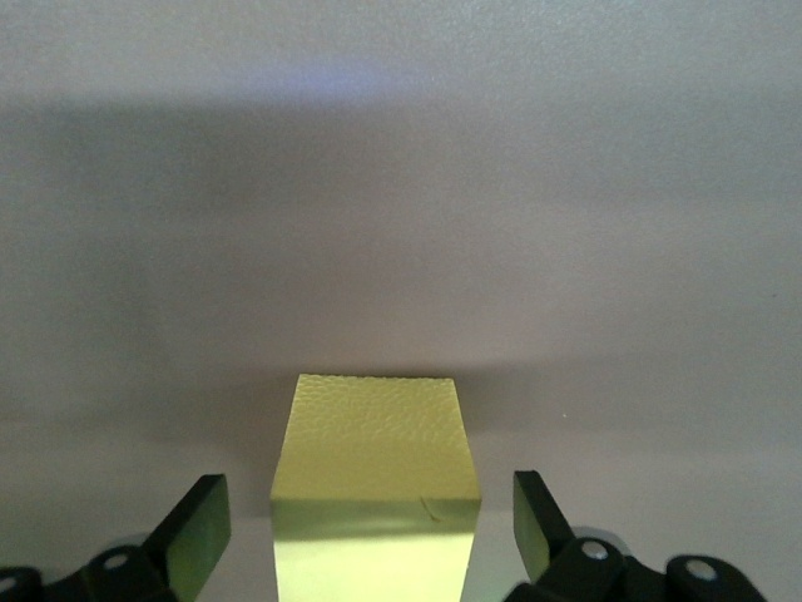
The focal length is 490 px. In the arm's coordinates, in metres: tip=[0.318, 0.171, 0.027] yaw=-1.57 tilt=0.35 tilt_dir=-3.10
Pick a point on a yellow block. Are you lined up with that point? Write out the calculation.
Yellow block: at (374, 498)
Spot straight below the gripper: (372, 479)
Gap right in the picture ≈ 0.002 m
Gap up in the picture ≈ 0.018 m (as if seen from straight overhead; perspective puts the point's pixel below the landing spot)
Picture right, in the arm's axes = (cos(yaw), sin(yaw)) = (cos(-1.57), sin(-1.57)) = (0.001, -1.000)
Picture up, in the arm's axes = (-sin(yaw), cos(yaw)) = (1.000, 0.001)
Move = gap right · picture right + gap up · picture up = 0.002 · (0.001, -1.000) + 0.018 · (1.000, 0.001) = (0.018, -0.002) m
Target = tip + move = (0.318, 0.171) + (0.018, -0.002) = (0.336, 0.169) m
Distance to move = √(0.018² + (-0.002)²) = 0.018 m
Lined up (within 0.02 m)? 0.018 < 0.02, so yes
